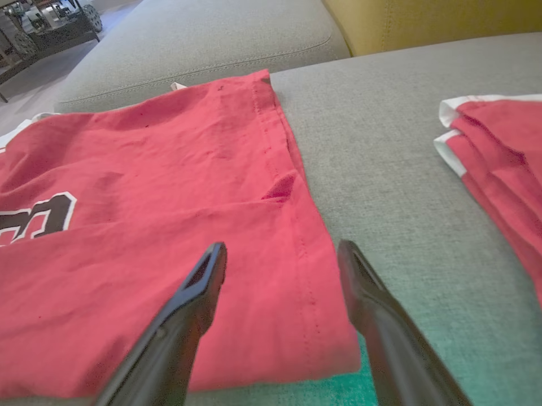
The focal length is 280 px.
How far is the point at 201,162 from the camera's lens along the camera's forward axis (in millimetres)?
186

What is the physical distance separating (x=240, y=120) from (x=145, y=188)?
84 mm

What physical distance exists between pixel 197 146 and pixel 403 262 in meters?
0.149

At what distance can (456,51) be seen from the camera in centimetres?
27.3

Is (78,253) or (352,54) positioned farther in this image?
(352,54)

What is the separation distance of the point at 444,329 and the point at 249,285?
0.260ft

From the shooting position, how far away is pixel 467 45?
282 millimetres

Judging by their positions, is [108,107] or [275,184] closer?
[275,184]

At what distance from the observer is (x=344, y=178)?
165 mm

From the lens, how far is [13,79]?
1868mm

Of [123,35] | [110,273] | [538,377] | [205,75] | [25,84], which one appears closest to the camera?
[538,377]

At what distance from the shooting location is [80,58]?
183.4cm

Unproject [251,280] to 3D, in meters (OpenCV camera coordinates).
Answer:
(-0.008, 0.033, 0.119)

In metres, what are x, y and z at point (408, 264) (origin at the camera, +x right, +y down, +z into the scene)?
(0.062, 0.028, 0.125)

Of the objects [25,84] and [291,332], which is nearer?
[291,332]

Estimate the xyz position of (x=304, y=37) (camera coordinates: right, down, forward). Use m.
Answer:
(0.056, -0.276, 0.463)

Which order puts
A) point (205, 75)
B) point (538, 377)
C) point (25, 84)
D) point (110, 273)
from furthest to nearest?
1. point (25, 84)
2. point (205, 75)
3. point (110, 273)
4. point (538, 377)

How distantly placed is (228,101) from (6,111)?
6.433ft

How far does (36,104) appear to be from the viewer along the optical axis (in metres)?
1.470

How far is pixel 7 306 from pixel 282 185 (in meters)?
0.146

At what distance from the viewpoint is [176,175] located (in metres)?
0.182

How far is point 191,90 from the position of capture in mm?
239

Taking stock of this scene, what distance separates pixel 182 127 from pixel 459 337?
214 mm
